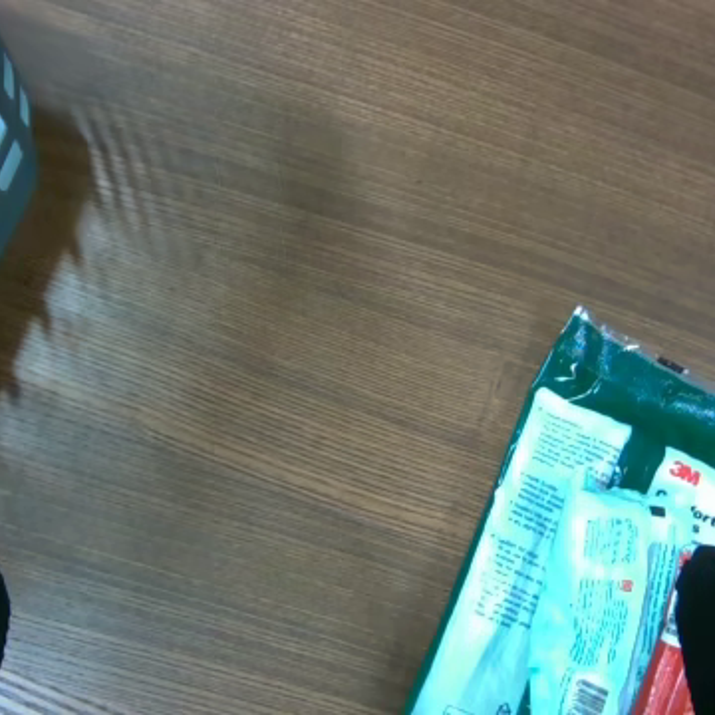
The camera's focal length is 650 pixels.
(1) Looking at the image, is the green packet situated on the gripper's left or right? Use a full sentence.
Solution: Relative to the end effector, the green packet falls on the right.
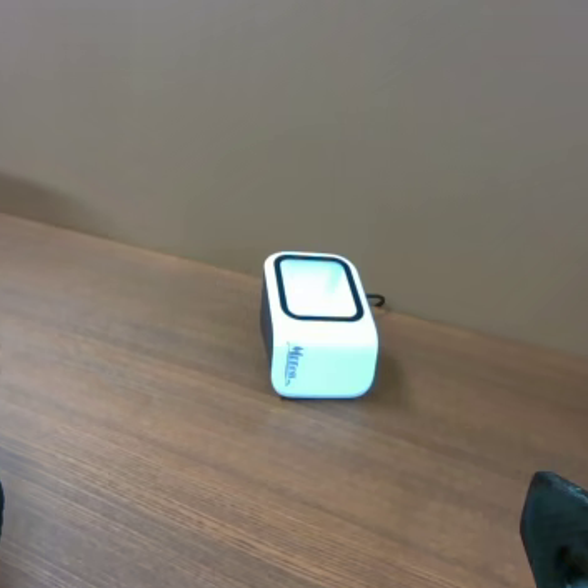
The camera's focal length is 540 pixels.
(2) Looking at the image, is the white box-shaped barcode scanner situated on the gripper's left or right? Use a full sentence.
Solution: Relative to the end effector, the white box-shaped barcode scanner falls on the right.
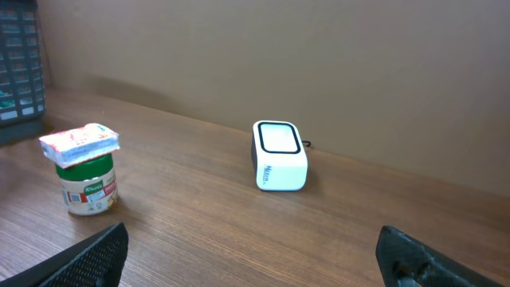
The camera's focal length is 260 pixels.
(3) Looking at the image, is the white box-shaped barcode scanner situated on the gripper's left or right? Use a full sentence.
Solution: Relative to the end effector, the white box-shaped barcode scanner falls on the right.
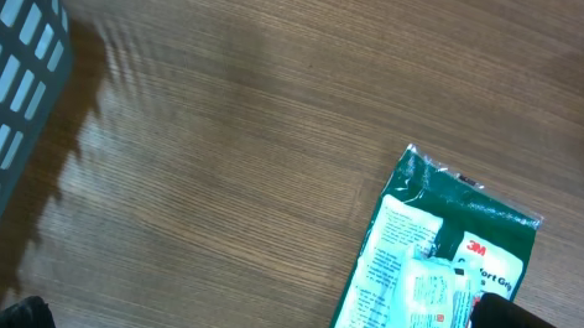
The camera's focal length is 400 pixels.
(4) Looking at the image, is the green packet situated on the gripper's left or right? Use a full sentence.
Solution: Relative to the end effector, the green packet falls on the right.
